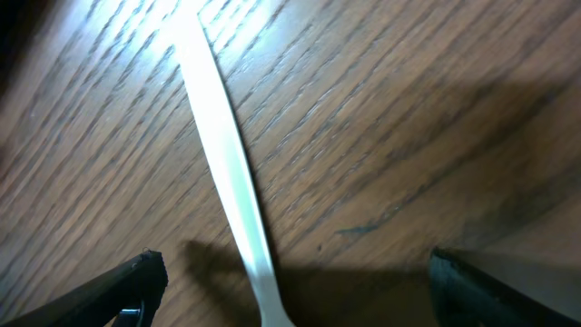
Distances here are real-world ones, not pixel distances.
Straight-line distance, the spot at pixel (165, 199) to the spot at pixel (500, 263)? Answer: 11.4 cm
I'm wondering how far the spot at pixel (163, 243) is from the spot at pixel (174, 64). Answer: 6.2 cm
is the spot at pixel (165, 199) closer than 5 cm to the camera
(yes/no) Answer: no
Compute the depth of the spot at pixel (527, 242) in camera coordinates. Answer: 9.3 cm
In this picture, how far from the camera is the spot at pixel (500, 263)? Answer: 9.6 cm
